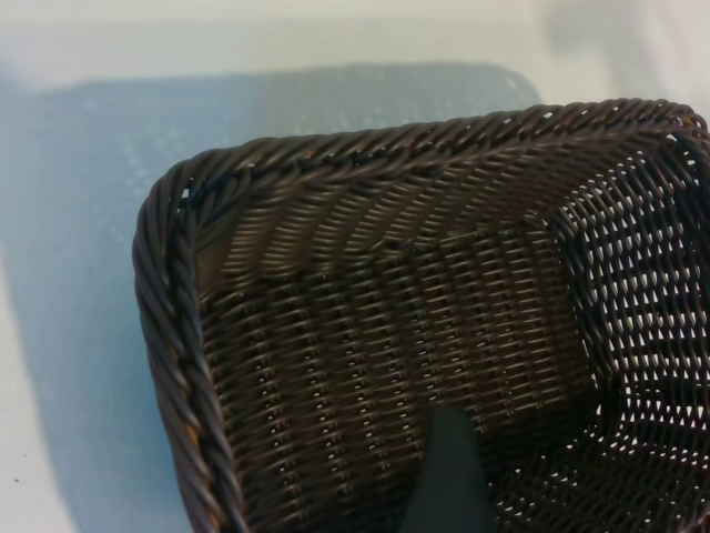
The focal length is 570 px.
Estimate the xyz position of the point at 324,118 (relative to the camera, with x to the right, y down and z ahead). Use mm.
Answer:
(-15, -54, 234)

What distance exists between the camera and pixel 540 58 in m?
0.28

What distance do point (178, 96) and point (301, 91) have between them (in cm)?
4.8

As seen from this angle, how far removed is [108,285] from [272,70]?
10.1cm

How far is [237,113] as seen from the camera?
8.63 inches

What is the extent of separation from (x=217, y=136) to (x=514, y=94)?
0.472 feet

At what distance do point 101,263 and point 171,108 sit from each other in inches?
2.39

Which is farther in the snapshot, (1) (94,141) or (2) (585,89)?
(2) (585,89)

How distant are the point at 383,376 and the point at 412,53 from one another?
0.456 feet

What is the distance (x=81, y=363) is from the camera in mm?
196

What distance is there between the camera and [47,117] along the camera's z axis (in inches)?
7.60

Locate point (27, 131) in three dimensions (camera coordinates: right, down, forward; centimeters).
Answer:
(-11.0, -4.0, 19.1)

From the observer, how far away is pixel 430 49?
256 millimetres

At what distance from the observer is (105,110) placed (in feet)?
0.66

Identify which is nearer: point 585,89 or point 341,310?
point 341,310

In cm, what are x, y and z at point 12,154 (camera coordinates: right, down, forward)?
(-11.4, -3.2, 18.9)

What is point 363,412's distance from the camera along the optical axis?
0.704ft

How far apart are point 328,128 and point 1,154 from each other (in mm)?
115

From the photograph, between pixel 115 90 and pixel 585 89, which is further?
pixel 585 89

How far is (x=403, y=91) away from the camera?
0.25 m

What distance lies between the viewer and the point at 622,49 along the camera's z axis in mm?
313
